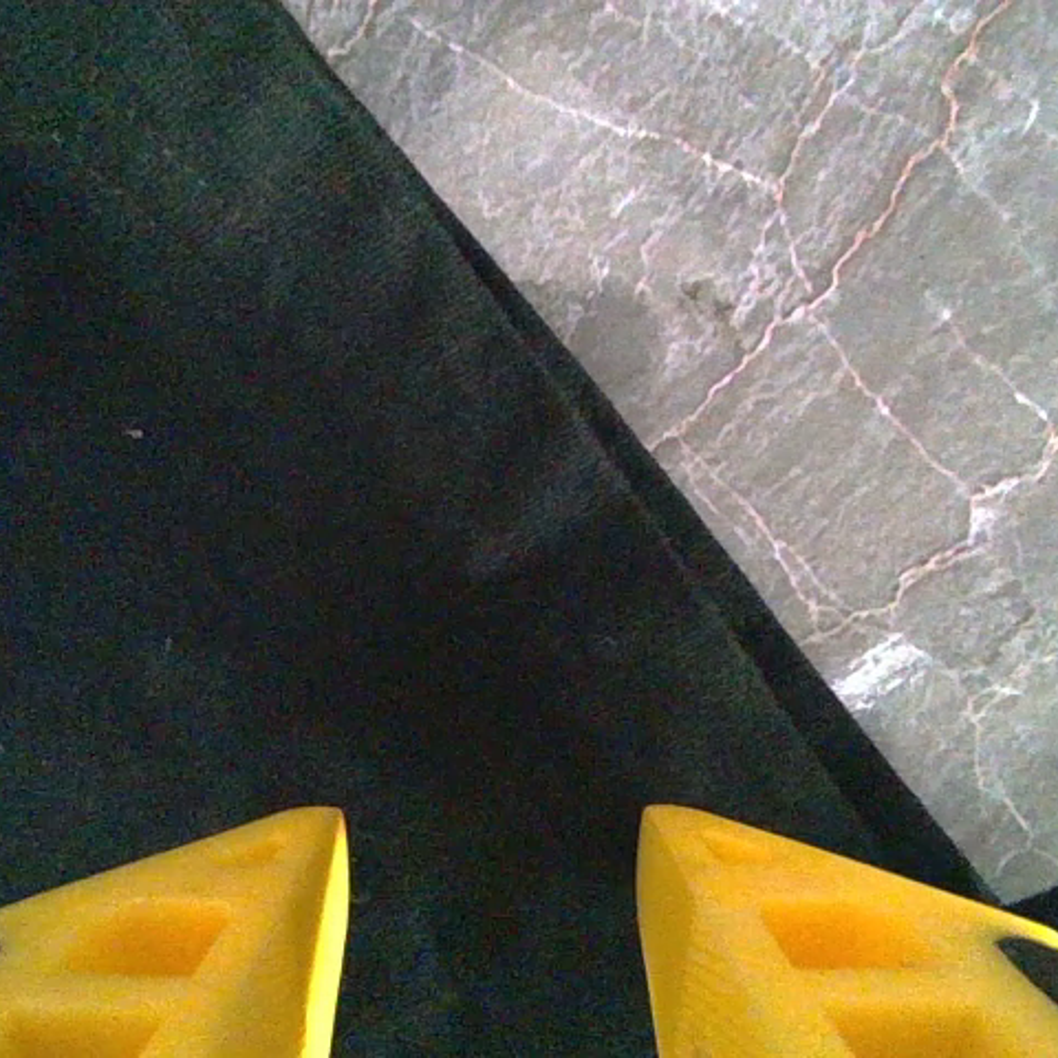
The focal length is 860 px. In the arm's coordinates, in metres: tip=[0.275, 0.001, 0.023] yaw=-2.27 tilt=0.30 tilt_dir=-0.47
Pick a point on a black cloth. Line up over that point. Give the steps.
Black cloth: pixel (210, 508)
Spot straight below the gripper: (498, 818)
Offset right in the image ≈ -0.031 m
Offset up in the image ≈ 0.037 m
Image right, in the arm's axes = (cos(yaw), sin(yaw)) = (cos(-2.27), sin(-2.27)) = (-0.644, -0.765)
Image up, in the arm's axes = (-sin(yaw), cos(yaw)) = (0.765, -0.644)
Move = offset right · image right + offset up · image up = -0.031 · (-0.644, -0.765) + 0.037 · (0.765, -0.644) = (0.048, 0.000) m
Goal = tip + move = (0.275, 0.001) + (0.048, 0.000) = (0.323, 0.001) m
Length of the move = √(0.048² + 0.000²) = 0.048 m
Lined up before the move (within 0.02 m)? 0.048 ≥ 0.02, so no
